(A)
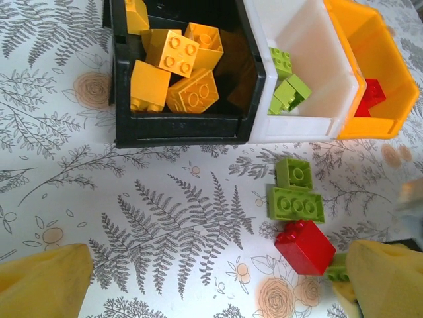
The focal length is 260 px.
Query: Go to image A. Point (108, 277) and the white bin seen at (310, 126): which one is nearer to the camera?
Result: point (108, 277)
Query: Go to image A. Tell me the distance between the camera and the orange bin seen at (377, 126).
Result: 0.329 m
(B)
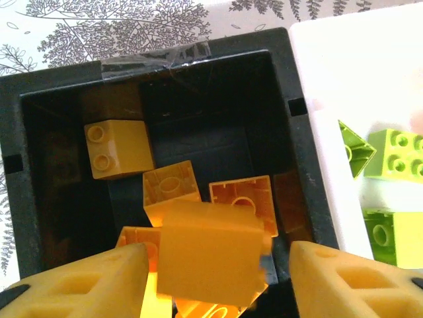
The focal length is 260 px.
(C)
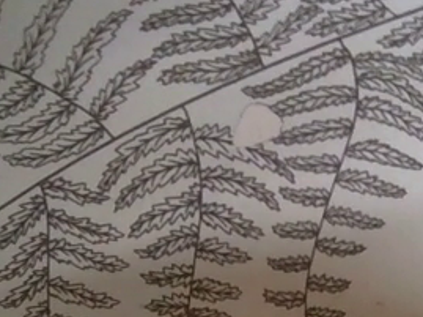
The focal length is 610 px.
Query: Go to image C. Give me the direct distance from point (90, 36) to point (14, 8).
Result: 0.012 m
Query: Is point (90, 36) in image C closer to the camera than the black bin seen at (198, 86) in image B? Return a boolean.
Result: true
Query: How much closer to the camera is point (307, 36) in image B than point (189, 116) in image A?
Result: 0.105 m
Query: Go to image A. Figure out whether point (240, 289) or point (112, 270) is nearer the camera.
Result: point (112, 270)
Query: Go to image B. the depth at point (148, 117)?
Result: 0.156 m
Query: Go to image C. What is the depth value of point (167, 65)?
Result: 0.093 m
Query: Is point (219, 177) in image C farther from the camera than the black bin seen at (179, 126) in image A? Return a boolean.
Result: false
